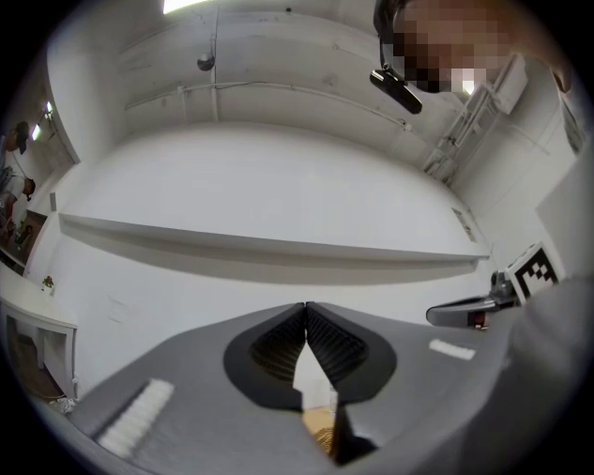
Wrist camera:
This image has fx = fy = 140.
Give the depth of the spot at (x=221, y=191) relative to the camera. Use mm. 691 mm
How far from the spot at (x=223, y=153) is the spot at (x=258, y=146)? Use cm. 28.9 cm
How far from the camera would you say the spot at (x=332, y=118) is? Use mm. 1332 mm
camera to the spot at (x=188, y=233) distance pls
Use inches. 22.1 in
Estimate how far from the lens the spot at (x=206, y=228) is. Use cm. 56.1 cm
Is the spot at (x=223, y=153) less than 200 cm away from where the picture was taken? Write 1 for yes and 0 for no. 1
